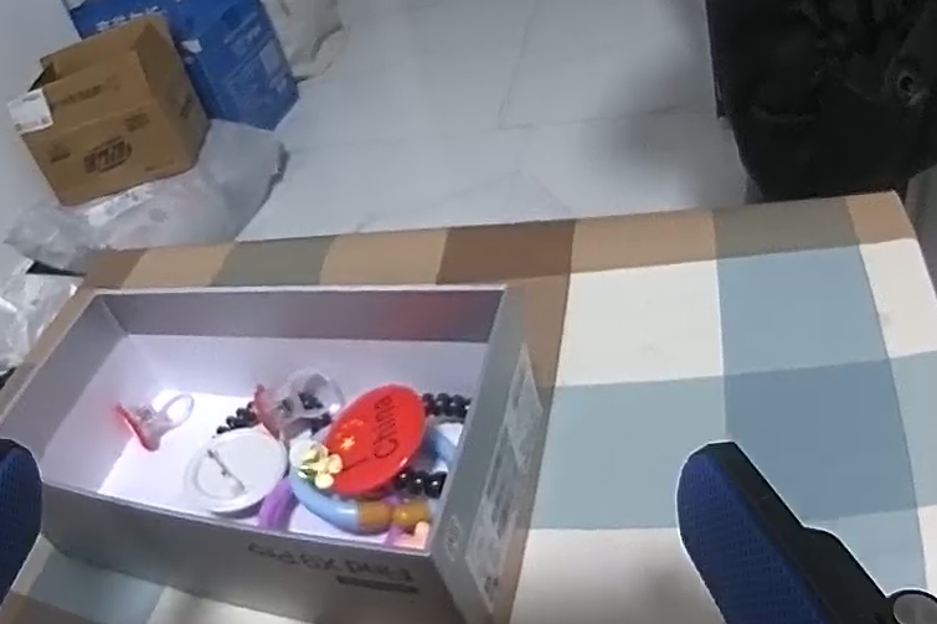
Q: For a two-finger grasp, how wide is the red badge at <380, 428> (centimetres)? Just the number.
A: 4.2
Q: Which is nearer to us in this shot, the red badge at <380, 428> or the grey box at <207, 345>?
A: red badge
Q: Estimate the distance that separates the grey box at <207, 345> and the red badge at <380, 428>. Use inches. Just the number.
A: 3.7
